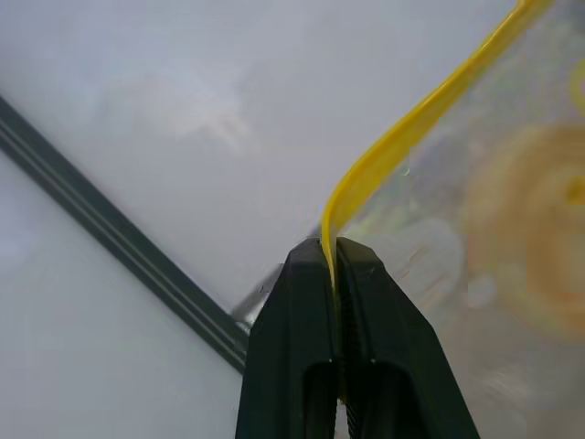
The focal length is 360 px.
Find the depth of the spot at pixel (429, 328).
around 67 mm

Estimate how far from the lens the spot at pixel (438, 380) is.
around 60 mm

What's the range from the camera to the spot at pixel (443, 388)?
around 60 mm

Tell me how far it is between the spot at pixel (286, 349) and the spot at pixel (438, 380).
around 26 mm

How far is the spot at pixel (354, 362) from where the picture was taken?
around 66 mm

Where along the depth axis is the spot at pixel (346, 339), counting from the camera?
around 71 mm

